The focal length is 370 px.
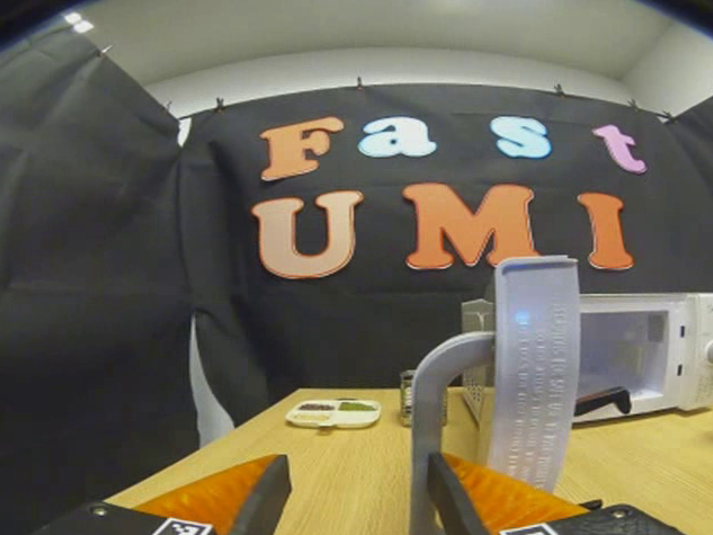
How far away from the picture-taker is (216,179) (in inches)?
45.59

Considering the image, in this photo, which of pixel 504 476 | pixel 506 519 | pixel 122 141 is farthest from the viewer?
pixel 122 141

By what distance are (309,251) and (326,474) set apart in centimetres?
76.5

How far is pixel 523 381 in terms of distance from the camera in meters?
0.13

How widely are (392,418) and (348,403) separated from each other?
0.383 ft

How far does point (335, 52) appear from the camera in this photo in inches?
59.52

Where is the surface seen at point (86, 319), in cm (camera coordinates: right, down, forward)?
(-62.0, 10.6, 64.8)

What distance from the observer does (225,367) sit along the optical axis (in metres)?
1.03

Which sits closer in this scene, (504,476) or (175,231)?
(504,476)

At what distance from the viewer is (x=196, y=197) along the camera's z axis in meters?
1.11

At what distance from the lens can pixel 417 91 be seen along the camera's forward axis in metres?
1.16

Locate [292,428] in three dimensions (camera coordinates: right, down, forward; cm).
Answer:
(-11.2, 30.9, 55.1)

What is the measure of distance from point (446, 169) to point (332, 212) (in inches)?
14.47

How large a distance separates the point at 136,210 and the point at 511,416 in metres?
1.09

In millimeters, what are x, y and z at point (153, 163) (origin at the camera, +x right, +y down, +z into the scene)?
(-666, -420, 1027)

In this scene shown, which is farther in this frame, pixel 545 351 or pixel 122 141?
pixel 122 141

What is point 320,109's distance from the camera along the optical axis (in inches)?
45.69

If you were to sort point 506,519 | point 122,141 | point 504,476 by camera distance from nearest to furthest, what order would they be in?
1. point 506,519
2. point 504,476
3. point 122,141

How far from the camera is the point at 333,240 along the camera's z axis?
103.1 centimetres

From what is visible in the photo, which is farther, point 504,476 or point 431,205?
point 431,205

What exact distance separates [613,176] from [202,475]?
131.0 centimetres

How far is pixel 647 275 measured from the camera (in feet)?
2.81

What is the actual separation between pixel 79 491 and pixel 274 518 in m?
0.82
